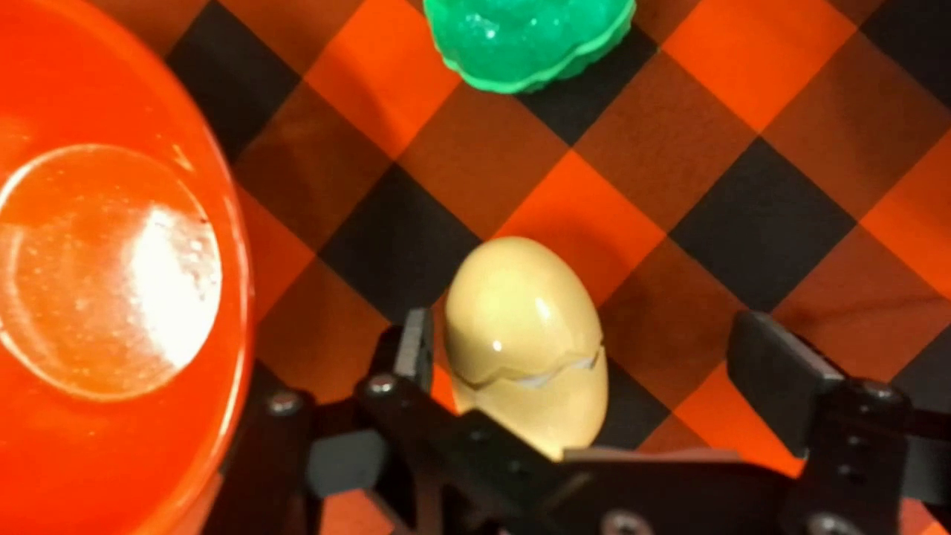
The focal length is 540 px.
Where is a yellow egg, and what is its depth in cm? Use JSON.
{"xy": [524, 311], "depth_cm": 13.9}
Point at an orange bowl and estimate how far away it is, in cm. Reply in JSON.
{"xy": [111, 476], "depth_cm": 16.3}
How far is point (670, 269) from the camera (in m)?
0.17
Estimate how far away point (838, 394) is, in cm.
11.7
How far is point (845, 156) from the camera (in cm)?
16.2
